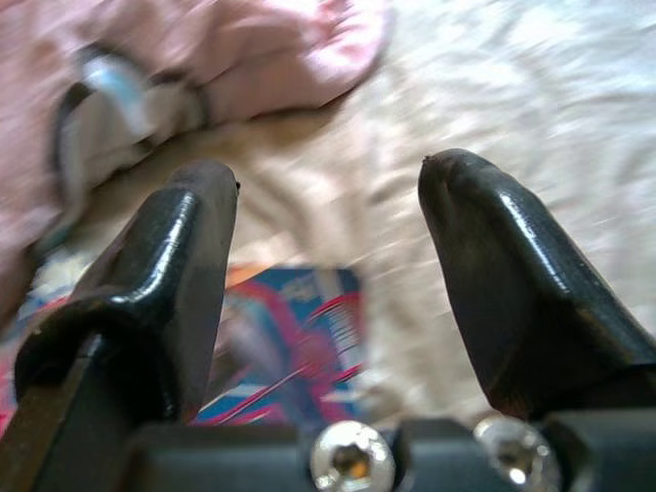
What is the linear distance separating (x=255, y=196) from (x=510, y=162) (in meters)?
0.21

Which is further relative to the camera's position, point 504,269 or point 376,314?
point 376,314

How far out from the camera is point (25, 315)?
251 mm

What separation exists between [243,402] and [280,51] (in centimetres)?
26.3

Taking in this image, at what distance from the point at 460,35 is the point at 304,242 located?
1.054 feet

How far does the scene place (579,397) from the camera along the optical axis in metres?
0.06

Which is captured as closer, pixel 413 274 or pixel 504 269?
pixel 504 269

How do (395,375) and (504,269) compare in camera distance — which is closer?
(504,269)

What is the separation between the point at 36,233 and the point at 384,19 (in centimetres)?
39.1

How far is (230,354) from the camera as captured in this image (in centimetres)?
23.1

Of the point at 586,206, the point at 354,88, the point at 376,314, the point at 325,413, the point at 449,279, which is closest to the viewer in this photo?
the point at 449,279

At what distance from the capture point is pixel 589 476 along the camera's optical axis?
4.5 cm

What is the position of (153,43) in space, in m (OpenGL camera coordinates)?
(-0.124, 0.145, -0.298)

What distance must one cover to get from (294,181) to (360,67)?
14.8 cm

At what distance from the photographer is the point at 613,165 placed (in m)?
0.32

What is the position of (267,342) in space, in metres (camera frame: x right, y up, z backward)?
(-0.032, -0.058, -0.232)

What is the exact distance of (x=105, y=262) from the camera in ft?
0.20

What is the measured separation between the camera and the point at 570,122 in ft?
1.16

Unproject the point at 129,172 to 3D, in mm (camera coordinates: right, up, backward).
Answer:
(-153, 54, -323)

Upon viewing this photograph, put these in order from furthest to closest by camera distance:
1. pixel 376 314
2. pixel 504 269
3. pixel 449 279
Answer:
pixel 376 314 → pixel 449 279 → pixel 504 269

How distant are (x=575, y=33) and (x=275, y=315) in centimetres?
45.0

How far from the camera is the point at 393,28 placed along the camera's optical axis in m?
0.46

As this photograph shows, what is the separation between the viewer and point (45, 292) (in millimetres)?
259
